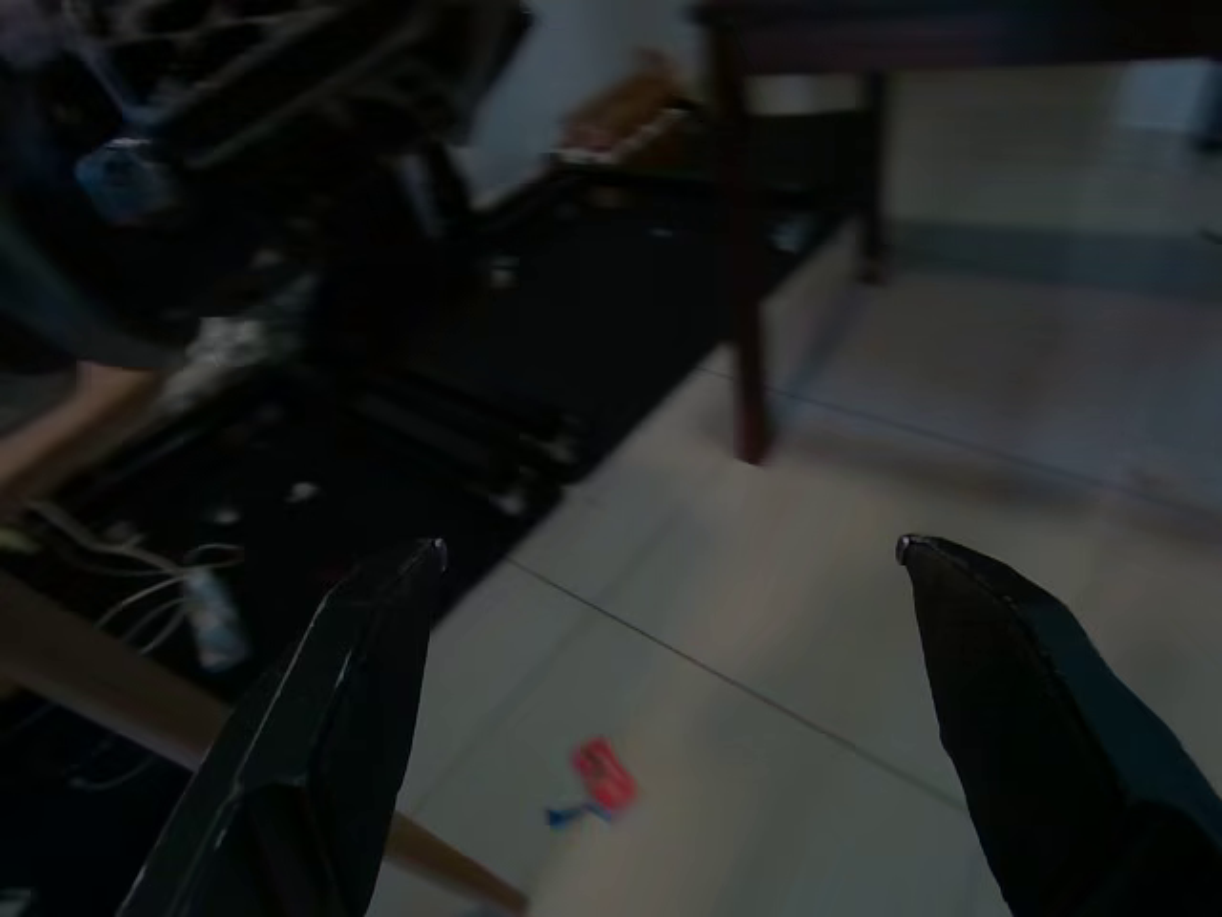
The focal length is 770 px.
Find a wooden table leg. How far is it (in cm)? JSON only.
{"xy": [52, 654], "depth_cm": 44.0}
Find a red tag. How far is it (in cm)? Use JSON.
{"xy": [608, 784], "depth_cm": 85.6}
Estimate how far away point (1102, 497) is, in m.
0.936
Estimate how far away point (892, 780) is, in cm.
80.0
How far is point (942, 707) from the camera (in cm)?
10.2
